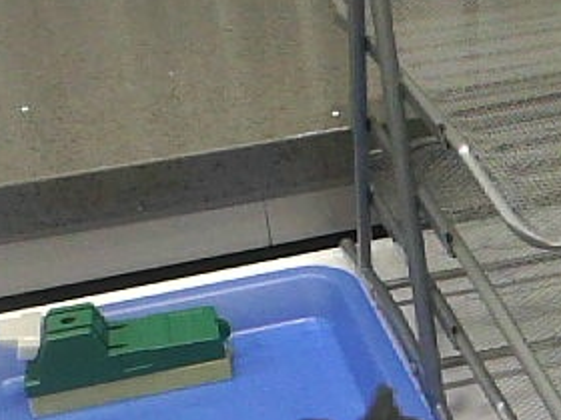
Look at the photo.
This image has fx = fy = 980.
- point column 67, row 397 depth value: 23 in
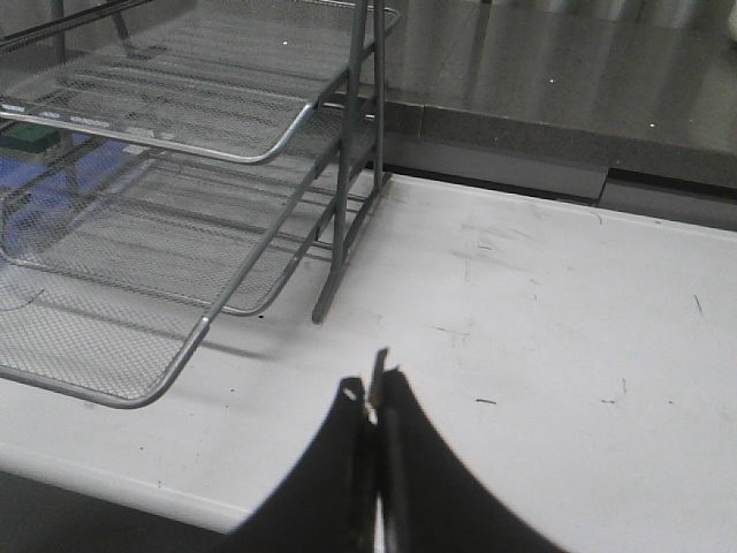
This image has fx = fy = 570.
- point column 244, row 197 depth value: 25 in
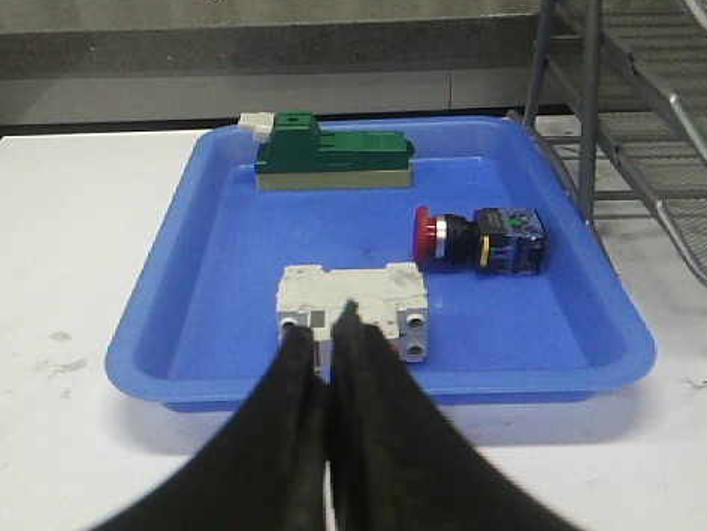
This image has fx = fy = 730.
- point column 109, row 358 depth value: 14 in
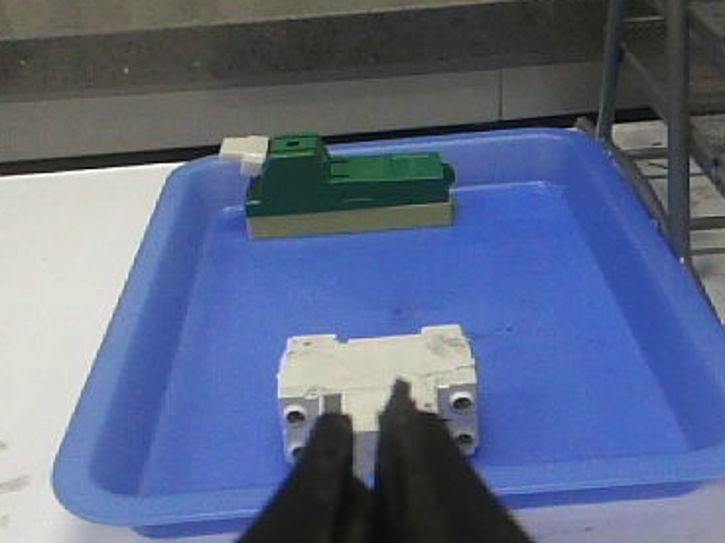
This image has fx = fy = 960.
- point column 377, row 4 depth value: 26 in
